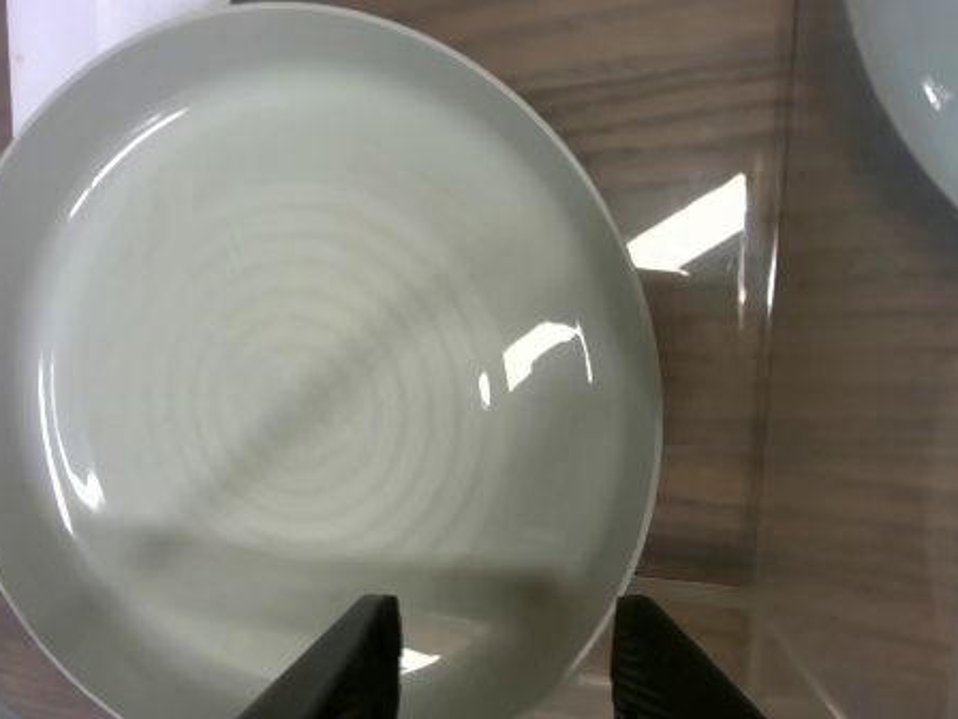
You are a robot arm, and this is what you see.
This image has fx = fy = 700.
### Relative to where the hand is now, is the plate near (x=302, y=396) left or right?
left

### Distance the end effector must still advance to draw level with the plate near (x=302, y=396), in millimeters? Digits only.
98

